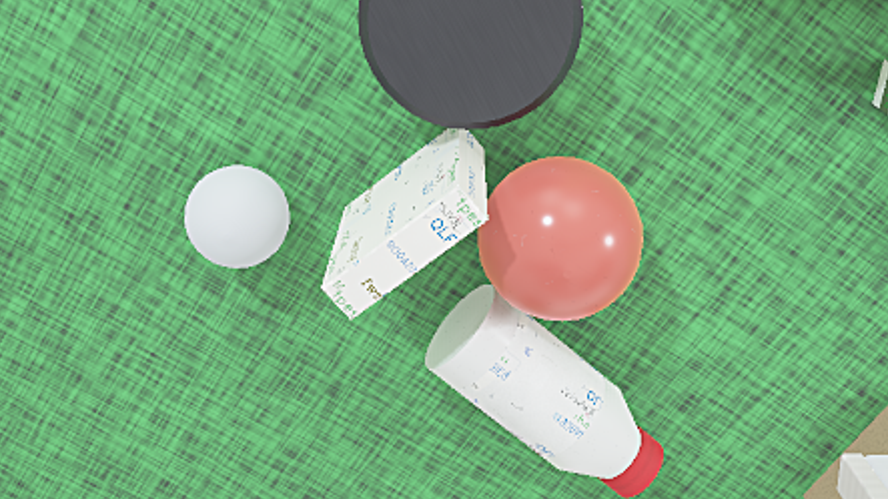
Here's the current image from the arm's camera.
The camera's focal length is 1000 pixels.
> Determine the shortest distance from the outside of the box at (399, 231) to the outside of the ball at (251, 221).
2.1 cm.
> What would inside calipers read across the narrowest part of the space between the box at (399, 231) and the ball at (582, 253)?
0.8 cm.
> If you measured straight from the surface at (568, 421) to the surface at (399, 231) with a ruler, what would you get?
12.9 cm.
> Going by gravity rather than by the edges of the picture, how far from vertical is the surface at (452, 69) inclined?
90°.
